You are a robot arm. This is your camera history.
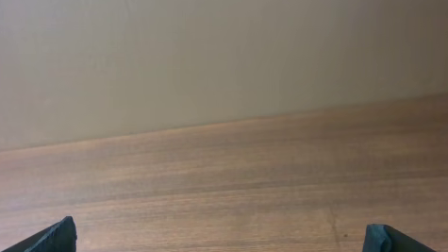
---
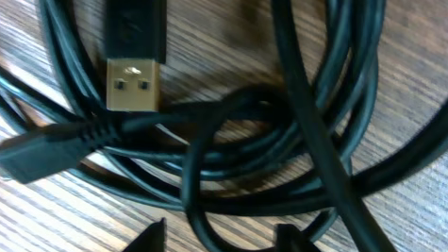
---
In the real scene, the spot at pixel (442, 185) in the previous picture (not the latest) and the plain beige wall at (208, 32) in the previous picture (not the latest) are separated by 43.8 cm, point to point.
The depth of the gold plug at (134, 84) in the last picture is 10.2 cm.
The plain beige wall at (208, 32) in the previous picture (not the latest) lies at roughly 57.7 cm from the camera.
